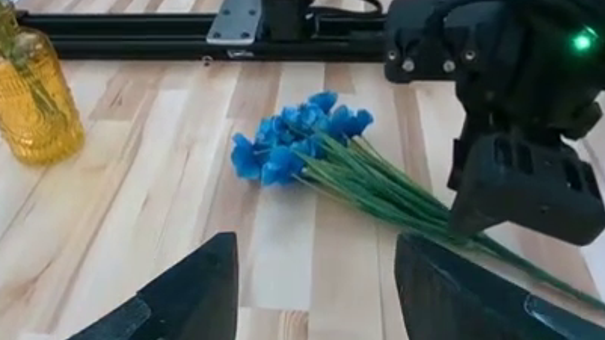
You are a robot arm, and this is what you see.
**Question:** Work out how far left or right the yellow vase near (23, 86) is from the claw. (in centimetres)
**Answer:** left 20.3

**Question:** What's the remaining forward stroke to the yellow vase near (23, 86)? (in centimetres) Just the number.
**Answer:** 27.8

